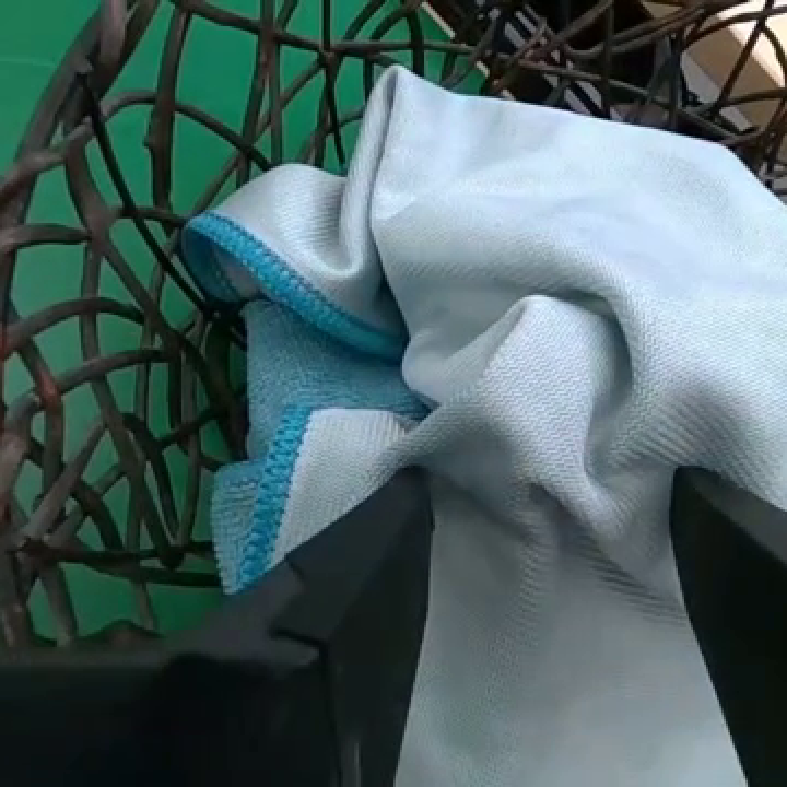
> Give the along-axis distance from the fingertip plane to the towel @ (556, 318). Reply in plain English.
Measured along the approach axis, the fingertips are short of the towel @ (556, 318) by 1.1 cm.
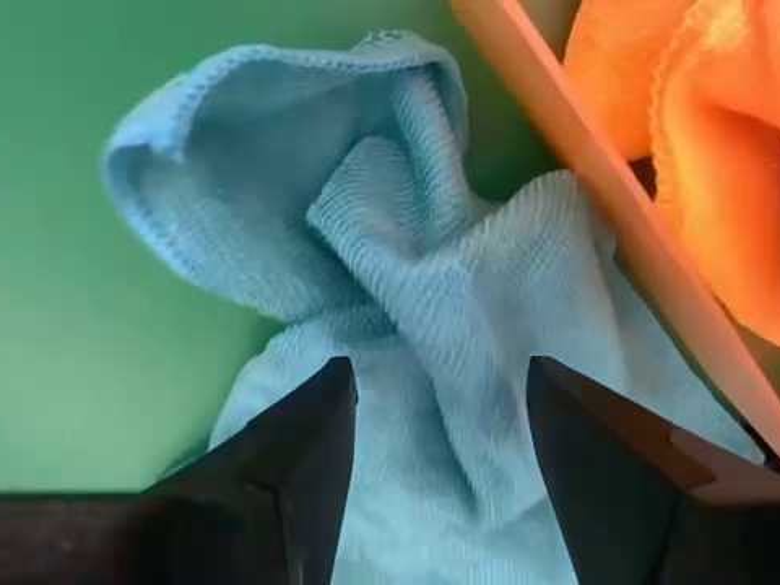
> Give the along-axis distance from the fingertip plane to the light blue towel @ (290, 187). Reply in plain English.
Measured along the approach axis, the fingertips are short of the light blue towel @ (290, 187) by 3.4 cm.
